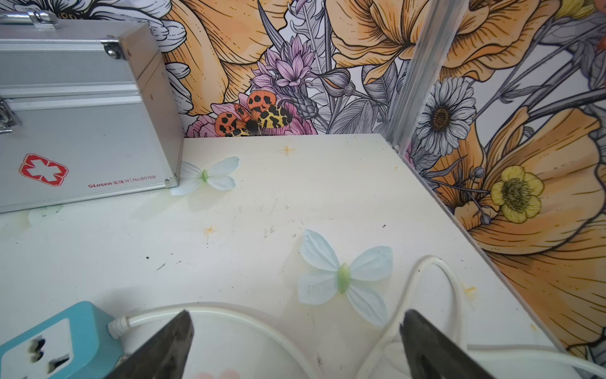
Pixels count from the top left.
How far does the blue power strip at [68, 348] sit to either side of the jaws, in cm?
left by 16
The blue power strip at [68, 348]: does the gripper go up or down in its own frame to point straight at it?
down
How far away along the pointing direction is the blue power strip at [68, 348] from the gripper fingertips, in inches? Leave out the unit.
1
